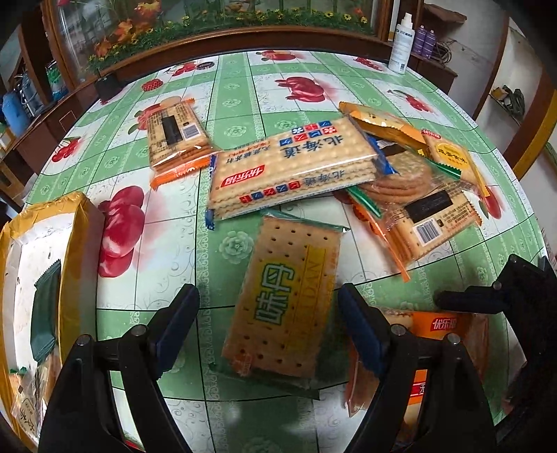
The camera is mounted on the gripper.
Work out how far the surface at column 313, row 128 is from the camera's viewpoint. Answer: 13.5 cm.
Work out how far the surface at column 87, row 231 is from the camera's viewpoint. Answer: 12.2 cm.
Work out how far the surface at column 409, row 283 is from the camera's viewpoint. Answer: 12.0 cm.
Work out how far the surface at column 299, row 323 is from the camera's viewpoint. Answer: 9.7 cm.
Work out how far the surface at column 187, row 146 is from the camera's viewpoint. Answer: 16.1 cm.
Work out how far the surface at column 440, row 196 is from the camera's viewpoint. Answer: 13.0 cm.
